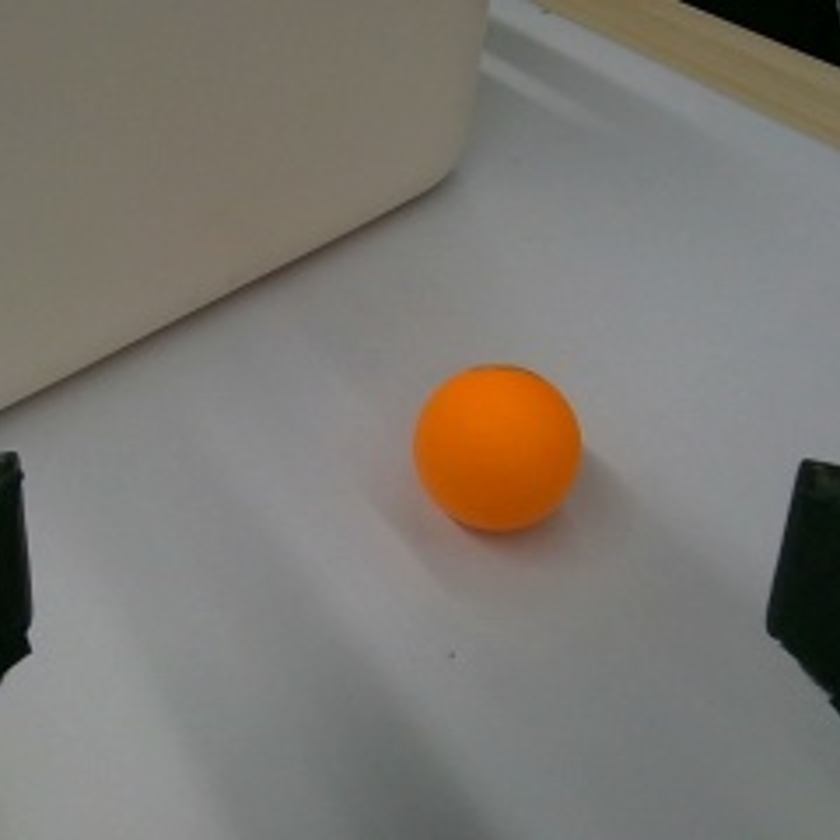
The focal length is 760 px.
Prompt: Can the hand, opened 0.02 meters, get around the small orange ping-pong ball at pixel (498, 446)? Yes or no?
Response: no

